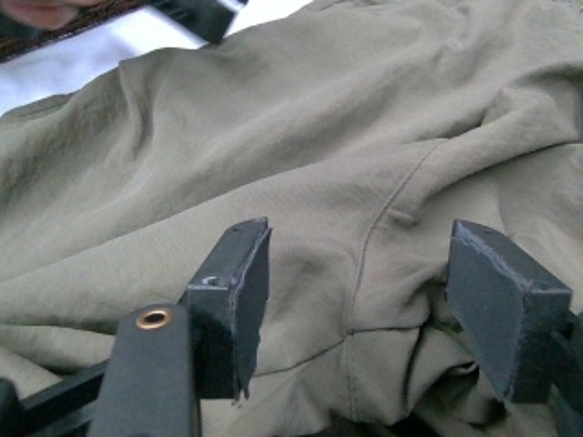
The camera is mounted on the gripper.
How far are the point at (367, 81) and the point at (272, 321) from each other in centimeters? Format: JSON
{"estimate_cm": 15.9}
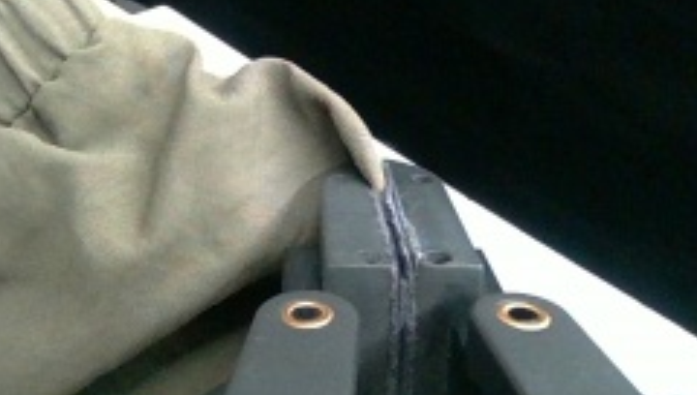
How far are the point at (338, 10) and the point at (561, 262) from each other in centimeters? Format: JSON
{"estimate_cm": 65.6}
